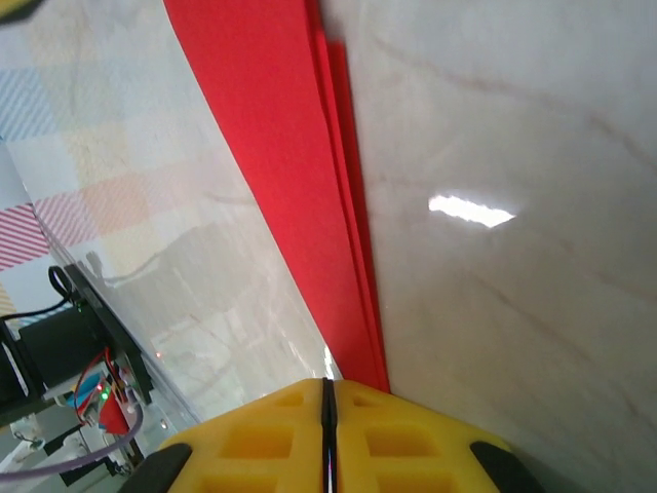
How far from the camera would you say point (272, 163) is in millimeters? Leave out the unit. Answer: 79
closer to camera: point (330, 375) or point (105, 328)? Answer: point (330, 375)
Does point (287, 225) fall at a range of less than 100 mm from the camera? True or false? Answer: true
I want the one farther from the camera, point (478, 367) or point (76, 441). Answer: point (76, 441)
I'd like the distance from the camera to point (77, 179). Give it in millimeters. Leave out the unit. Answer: 239
